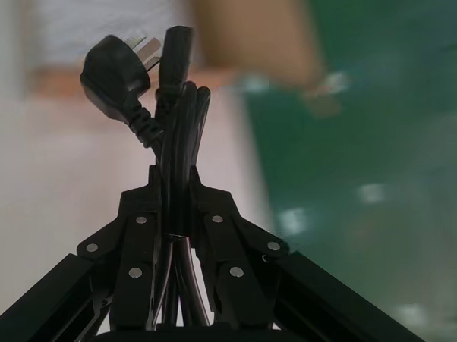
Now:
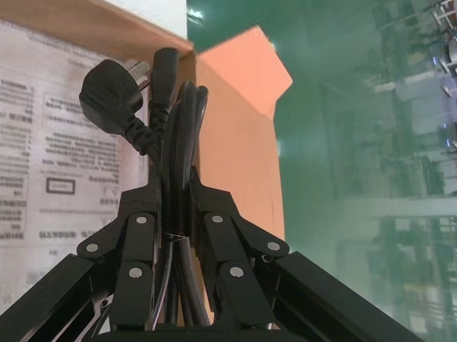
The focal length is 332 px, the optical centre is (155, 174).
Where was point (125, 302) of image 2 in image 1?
on the gripper
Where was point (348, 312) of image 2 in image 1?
on the gripper
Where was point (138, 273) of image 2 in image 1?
on the gripper
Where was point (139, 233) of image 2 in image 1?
on the gripper
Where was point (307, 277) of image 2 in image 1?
on the gripper
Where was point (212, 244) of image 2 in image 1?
on the gripper
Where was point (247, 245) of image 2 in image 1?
on the gripper
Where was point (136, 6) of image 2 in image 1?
out of view
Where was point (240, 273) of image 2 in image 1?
on the gripper
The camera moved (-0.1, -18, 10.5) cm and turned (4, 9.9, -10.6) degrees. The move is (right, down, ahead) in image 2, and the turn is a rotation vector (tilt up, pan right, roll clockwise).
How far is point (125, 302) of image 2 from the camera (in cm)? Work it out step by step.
Match in image 1: it moves with the camera, so can't triangulate
Estimated depth: about 7.7 cm
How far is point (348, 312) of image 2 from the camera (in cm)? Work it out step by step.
Match in image 1: it moves with the camera, so can't triangulate
Estimated depth: about 7.6 cm
